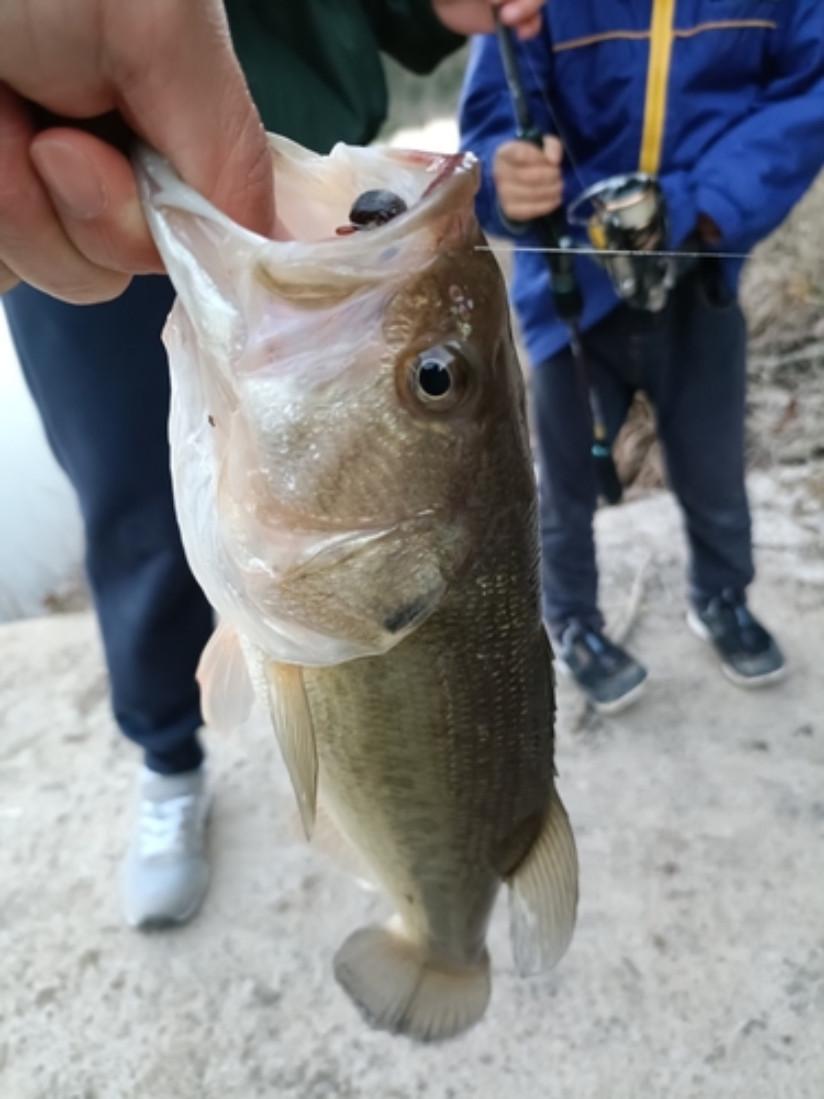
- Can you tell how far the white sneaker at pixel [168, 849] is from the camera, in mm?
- Its depth is about 1459 millimeters.
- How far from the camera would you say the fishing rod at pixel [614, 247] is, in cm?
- About 143.1 centimeters from the camera.
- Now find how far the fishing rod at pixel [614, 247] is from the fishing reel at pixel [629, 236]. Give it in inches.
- I'd say 0.7 inches.
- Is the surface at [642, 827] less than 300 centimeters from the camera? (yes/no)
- Yes
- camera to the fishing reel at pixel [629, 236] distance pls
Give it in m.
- Roughly 1.425 meters from the viewpoint.
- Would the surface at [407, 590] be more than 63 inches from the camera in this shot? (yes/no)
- No
